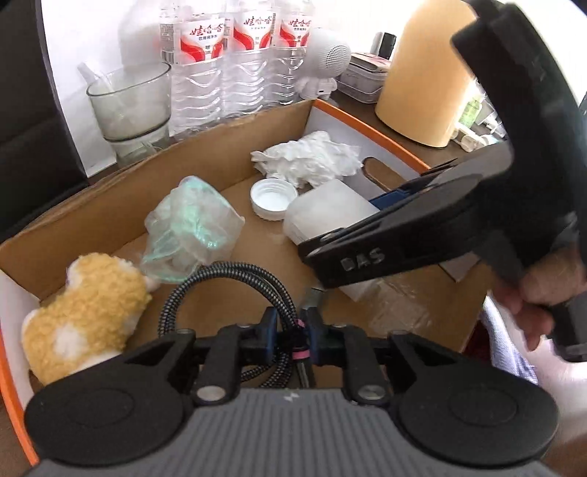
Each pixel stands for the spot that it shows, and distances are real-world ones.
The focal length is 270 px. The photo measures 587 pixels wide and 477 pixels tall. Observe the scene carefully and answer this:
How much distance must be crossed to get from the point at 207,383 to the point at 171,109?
27.7cm

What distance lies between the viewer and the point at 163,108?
22.0 cm

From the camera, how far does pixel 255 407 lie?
0.055m

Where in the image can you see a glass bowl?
(128,99)

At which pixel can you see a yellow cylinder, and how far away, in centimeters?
[425, 73], 30.1 centimeters

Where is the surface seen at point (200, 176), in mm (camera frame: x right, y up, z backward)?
(-78, 60, -218)

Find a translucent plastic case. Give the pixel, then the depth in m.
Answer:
(327, 212), 0.205 m

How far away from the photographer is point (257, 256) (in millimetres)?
215

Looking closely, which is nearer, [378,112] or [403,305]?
[403,305]

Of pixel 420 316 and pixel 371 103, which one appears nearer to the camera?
pixel 420 316

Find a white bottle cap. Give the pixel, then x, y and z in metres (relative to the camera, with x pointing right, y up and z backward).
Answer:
(273,197), at (-0.017, 0.043, -0.235)

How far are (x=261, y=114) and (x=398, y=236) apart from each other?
0.180 metres

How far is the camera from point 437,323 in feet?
0.647

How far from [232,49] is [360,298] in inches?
10.95

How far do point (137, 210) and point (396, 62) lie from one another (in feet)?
1.320

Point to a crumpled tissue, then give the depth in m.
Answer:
(312, 157), 0.244 m

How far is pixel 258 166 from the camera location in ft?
0.845

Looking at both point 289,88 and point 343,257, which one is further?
point 289,88

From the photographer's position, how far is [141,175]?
0.173 metres

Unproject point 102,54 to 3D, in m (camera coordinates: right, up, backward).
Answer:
(-0.193, 0.196, -0.174)

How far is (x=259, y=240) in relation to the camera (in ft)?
0.736

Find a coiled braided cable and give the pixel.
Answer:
[234,274]

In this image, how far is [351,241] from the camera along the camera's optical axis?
11.8 cm
